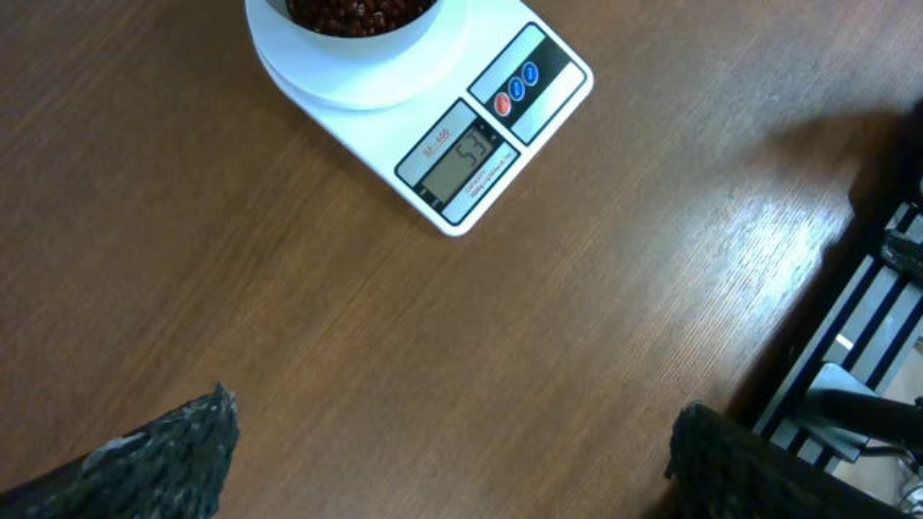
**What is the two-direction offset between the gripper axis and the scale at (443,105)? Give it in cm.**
1.2 centimetres left / 2.8 centimetres up

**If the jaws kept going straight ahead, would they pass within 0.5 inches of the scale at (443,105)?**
No

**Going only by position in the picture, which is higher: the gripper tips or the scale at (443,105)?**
The scale at (443,105)

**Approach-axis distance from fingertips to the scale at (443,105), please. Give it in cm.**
Around 25.0 centimetres

